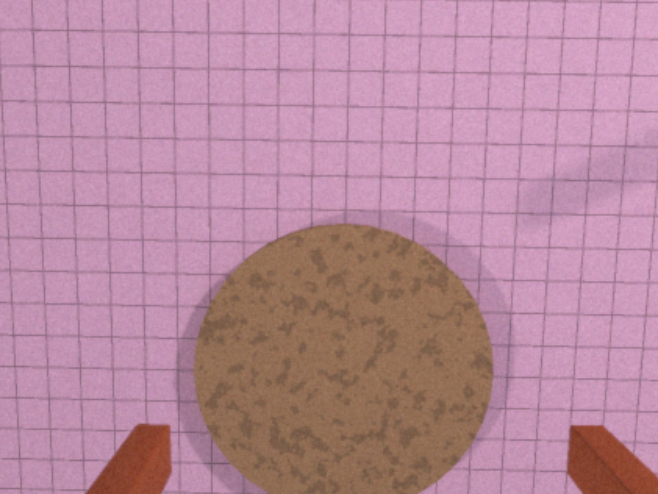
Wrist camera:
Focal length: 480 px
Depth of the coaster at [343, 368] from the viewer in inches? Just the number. 5.7
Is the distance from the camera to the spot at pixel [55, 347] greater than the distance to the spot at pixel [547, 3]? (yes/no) yes
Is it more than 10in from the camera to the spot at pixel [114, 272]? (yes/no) no
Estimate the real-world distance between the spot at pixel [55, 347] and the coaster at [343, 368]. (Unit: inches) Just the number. 3.5
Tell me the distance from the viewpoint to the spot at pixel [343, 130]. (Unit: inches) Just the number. 5.3
